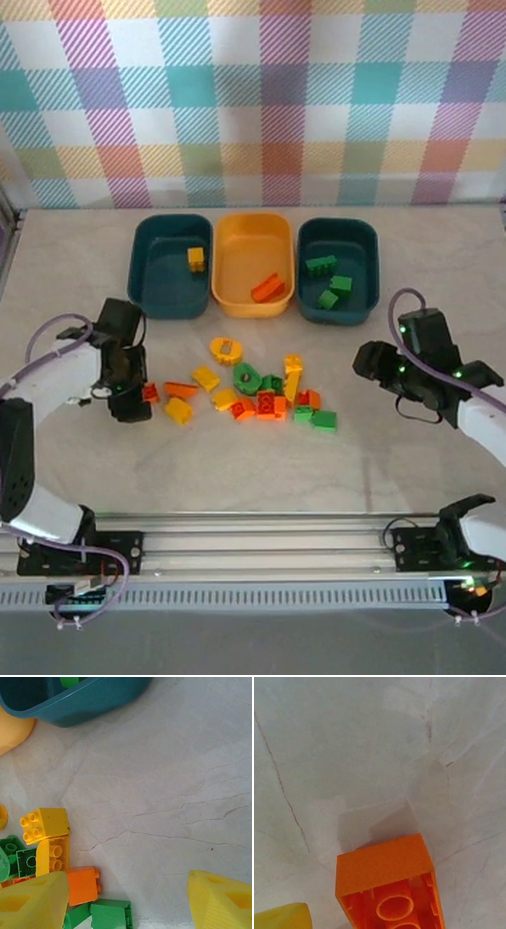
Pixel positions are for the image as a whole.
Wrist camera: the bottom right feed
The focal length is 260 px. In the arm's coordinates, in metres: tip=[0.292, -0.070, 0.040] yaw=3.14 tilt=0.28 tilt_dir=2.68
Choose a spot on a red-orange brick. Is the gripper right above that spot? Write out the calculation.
Red-orange brick: pixel (385, 877)
Going straight down, the gripper lands at: (412, 912)
Offset right in the picture ≈ -0.009 m
Offset up in the picture ≈ 0.018 m
Picture right, in the arm's axes = (cos(yaw), sin(yaw)) = (cos(3.14), sin(3.14)) = (-1.000, 0.002)
Picture up, in the arm's axes = (-sin(yaw), cos(yaw)) = (-0.002, -1.000)
Move = offset right * picture right + offset up * picture up = -0.009 * (-1.000, 0.002) + 0.018 * (-0.002, -1.000) = (0.009, -0.018) m
Goal = tip + move = (0.292, -0.070) + (0.009, -0.018) = (0.301, -0.088) m
Distance to move = sqrt(0.009^2 + (-0.018)^2) = 0.02012 m
Lined up (within 0.02 m)? 0.02012 >= 0.02, so no
